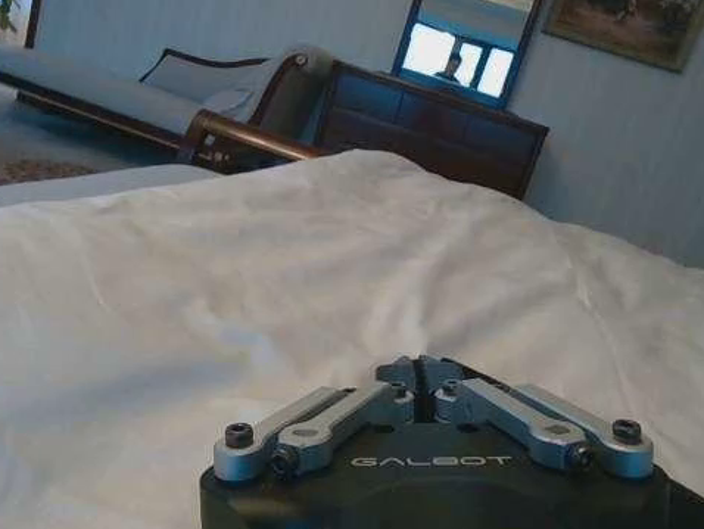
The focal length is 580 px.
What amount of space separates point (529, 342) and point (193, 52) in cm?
362.9

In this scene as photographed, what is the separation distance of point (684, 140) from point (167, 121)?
2822mm

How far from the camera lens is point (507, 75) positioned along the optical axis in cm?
326.2

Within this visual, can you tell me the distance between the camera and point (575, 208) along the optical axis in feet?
11.035

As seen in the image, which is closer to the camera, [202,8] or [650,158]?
[650,158]

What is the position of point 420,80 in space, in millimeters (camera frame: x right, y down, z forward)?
(405, -1088, 3374)

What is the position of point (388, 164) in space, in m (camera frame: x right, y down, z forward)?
(0.087, -0.238, 1.372)

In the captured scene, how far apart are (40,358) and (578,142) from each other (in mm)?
3432

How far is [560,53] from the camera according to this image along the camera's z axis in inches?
125.57

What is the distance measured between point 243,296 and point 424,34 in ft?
10.655

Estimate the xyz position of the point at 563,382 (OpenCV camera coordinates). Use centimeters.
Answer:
(16.2, 9.0, 44.1)

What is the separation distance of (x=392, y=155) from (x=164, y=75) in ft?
8.616

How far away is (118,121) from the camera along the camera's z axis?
9.967 ft

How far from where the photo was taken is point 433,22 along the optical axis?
3284mm

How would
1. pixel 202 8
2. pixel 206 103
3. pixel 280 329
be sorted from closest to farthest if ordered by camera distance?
pixel 280 329, pixel 206 103, pixel 202 8

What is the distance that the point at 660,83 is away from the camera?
3111 mm

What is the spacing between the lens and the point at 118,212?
45.0 cm

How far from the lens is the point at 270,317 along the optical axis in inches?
15.34

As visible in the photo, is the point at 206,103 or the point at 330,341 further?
the point at 206,103

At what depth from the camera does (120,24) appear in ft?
12.156

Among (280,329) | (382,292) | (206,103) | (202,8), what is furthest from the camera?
(202,8)

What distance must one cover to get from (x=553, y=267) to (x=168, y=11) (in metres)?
3.541

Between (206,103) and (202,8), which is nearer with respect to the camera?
(206,103)
